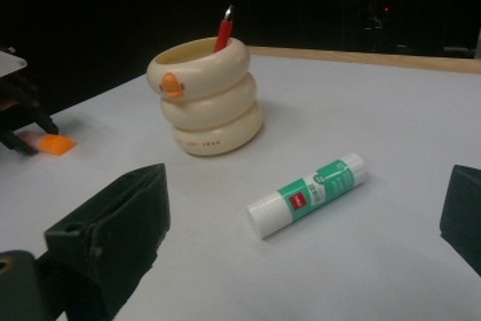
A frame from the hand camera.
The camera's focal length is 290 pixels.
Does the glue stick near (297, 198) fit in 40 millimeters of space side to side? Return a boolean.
True
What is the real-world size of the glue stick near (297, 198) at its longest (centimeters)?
Around 9.5 centimeters.
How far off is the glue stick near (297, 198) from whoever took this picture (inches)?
Around 8.1 inches.
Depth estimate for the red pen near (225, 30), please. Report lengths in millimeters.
Around 290 millimeters.
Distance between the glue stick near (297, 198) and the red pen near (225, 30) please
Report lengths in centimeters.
Around 19.0 centimeters.
